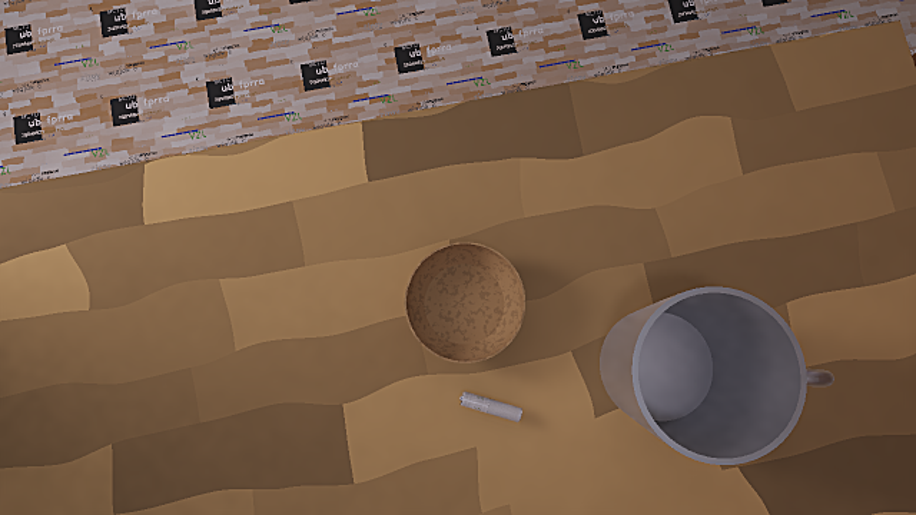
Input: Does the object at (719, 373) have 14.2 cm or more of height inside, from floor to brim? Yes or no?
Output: no
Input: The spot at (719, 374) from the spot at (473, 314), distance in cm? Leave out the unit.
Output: 18.2
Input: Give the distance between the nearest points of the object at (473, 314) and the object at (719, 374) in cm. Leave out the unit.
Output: 6.2
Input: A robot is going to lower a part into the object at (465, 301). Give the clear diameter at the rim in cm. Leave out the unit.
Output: 8.2
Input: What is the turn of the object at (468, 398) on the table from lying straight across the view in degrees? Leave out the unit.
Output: 16
